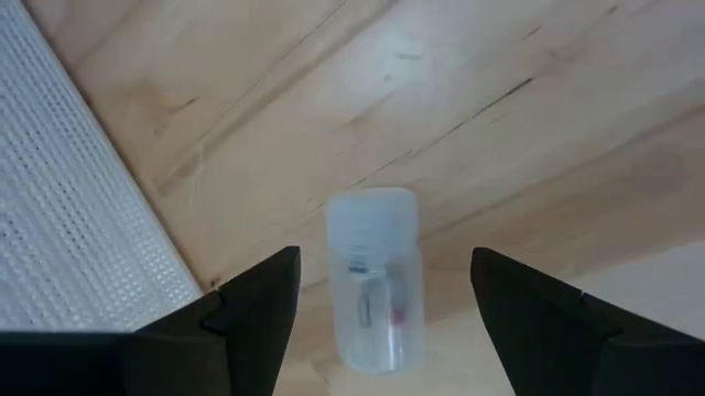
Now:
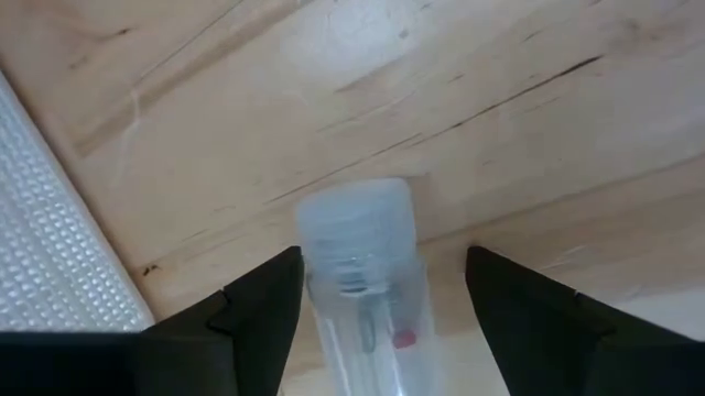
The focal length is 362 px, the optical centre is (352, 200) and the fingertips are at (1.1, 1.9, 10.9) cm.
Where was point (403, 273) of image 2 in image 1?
[401, 262]
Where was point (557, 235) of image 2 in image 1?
[518, 225]
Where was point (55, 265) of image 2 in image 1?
[149, 278]
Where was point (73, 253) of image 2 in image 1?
[160, 270]
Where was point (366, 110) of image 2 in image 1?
[368, 136]
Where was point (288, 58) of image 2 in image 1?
[309, 104]
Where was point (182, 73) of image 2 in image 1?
[233, 125]
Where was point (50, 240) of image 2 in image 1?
[145, 260]
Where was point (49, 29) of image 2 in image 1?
[140, 107]
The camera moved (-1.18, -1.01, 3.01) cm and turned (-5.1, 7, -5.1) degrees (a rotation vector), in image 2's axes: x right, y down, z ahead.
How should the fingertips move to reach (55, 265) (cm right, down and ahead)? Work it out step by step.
In image 1: (149, 278)
Lens distortion: small
With the camera's turn undone = (149, 278) rotated by (5.1, -7, 5.1) degrees = (84, 228)
Parallax in y = 228 - 265 = -37 px
Pixels from centre = 228 - 200 = 28 px
Depth = (focal length × move down - pixels from centre × move ahead) / parallax = (362 × (-1.01) - 28 × 3.01) / (-37) = (-365.62 - 84.28) / (-37) = -449.9 / (-37) = 12.2 cm
Right of the camera = (x - centre x) × depth / focal length = (55 - 352) × 12.2 / 362 = -10.0 cm
Down from the camera = (y - centre y) × depth / focal length = (265 - 200) × 12.2 / 362 = 2.2 cm
Offset = (right, down, depth) - fingertips = (-10.0, 2.2, 12.2) - (1.1, 1.9, 10.9) = (-11.1, 0.3, 1.3) cm
Would closing now pinch that exact spot? no
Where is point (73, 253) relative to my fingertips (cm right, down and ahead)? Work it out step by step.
In image 1: (160, 270)
Lens distortion: small
With the camera's turn undone = (160, 270) rotated by (5.1, -7, 5.1) degrees = (97, 221)
Parallax in y = 221 - 253 = -32 px
Pixels from centre = 221 - 200 = 21 px
Depth = (focal length × move down - pixels from centre × move ahead) / parallax = (362 × (-1.01) - 21 × 3.01) / (-32) = (-365.62 - 63.21) / (-32) = -428.83 / (-32) = 13.4 cm
Right of the camera ≈ -10.5 cm
Down from the camera ≈ 2.0 cm
Offset = (right, down, depth) - fingertips = (-10.5, 2.0, 13.4) - (1.1, 1.9, 10.9) = (-11.6, 0.1, 2.5) cm
Would closing now pinch that exact spot? no
